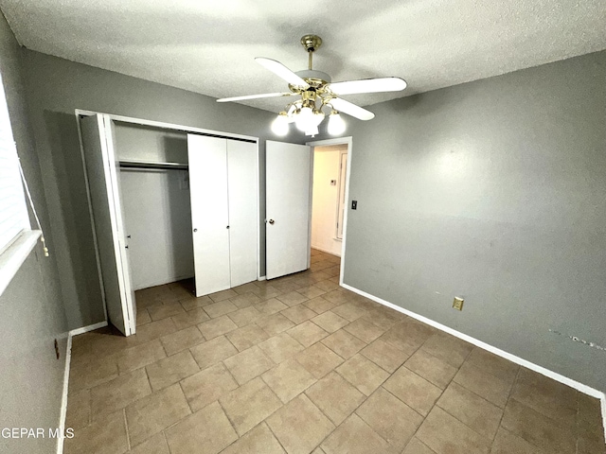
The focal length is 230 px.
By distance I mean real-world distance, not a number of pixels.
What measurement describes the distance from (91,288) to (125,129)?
1649 millimetres

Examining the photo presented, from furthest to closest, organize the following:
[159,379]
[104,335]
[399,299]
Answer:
[399,299]
[104,335]
[159,379]

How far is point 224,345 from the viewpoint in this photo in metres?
2.05

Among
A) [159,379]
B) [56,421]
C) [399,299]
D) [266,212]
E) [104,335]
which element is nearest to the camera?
[56,421]

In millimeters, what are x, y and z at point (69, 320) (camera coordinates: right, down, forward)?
(-2095, 837, 2105)

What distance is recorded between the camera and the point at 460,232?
7.16 ft

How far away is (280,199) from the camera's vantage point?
10.7ft

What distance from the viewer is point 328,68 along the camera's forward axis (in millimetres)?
1872

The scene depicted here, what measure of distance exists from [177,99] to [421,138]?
98.9 inches

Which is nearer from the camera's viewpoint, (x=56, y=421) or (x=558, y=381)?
(x=56, y=421)

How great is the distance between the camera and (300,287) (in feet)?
10.6

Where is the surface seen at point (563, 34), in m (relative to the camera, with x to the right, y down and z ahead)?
(1.52, -1.12, 1.37)

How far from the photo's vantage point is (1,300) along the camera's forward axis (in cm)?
80

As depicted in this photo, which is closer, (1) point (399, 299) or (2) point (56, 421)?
(2) point (56, 421)

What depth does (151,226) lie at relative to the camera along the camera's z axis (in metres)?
2.98

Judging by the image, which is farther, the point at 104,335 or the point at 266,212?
the point at 266,212

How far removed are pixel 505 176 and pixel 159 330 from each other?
331cm

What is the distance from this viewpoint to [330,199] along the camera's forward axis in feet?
15.5

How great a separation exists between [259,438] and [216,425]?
28 centimetres

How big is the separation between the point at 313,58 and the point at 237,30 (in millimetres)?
562

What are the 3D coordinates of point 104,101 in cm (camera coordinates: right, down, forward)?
(-173, -109, 205)

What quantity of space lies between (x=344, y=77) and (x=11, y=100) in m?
2.19

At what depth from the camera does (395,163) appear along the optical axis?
2557mm
